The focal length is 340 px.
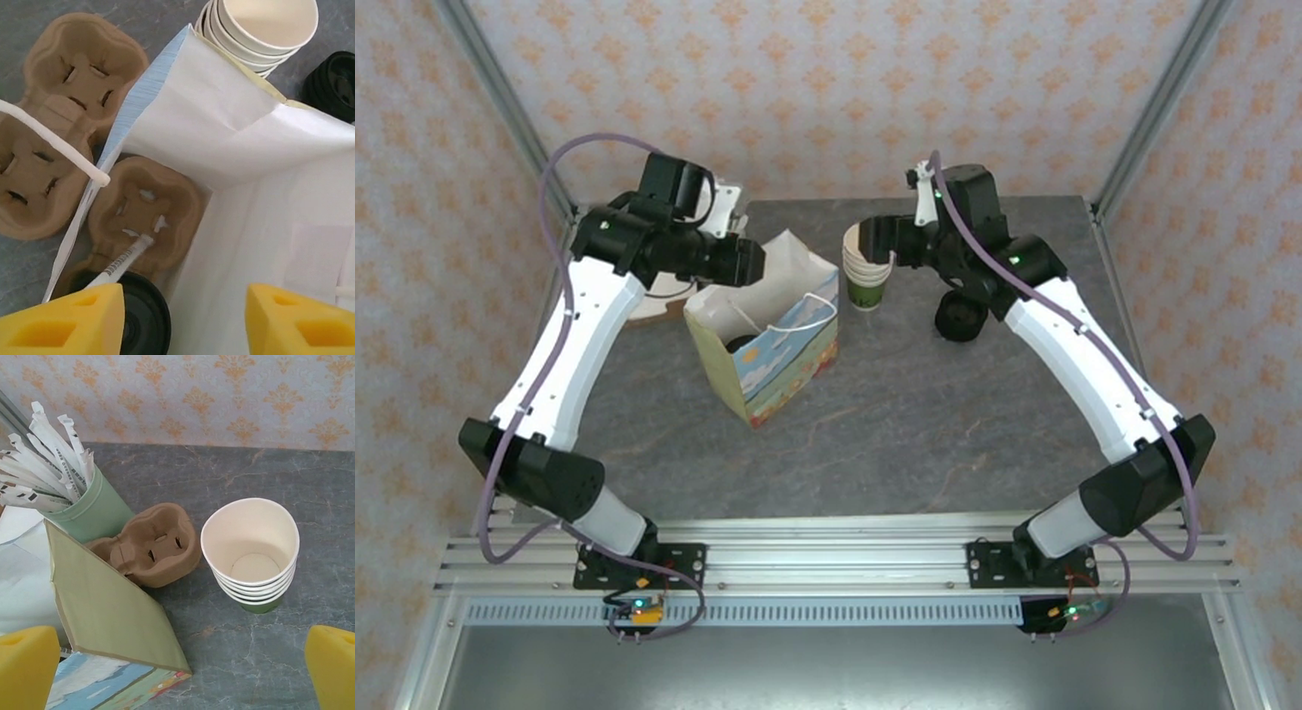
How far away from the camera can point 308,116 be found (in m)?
0.155

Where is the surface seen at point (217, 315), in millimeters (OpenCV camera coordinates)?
(29, 99, 244)

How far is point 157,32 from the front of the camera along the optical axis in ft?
1.427

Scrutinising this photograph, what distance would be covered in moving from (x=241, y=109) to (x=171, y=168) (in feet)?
0.606

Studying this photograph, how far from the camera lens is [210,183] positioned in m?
0.338

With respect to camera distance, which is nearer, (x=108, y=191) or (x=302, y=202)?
(x=302, y=202)

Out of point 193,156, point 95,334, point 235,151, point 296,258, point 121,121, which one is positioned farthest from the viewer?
point 193,156

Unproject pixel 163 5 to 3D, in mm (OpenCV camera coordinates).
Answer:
(-19, -228, 444)

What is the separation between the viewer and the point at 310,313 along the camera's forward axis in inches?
2.83

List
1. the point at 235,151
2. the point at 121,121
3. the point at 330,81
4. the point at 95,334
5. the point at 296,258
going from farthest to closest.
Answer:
the point at 330,81
the point at 235,151
the point at 296,258
the point at 121,121
the point at 95,334

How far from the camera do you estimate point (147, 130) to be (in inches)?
10.10

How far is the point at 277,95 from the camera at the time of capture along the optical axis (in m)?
0.151

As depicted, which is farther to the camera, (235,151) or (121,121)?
(235,151)

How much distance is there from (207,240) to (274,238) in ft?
0.366

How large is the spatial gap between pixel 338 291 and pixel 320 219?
0.131 feet

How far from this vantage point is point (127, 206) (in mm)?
377

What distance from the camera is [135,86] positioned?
0.141m

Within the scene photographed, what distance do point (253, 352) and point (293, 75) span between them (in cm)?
46.5

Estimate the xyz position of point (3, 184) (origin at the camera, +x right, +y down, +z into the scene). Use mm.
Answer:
(-162, 7, 316)

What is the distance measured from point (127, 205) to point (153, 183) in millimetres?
42

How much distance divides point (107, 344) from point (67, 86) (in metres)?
0.315

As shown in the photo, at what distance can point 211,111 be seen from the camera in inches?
7.21

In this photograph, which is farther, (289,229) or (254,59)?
(254,59)
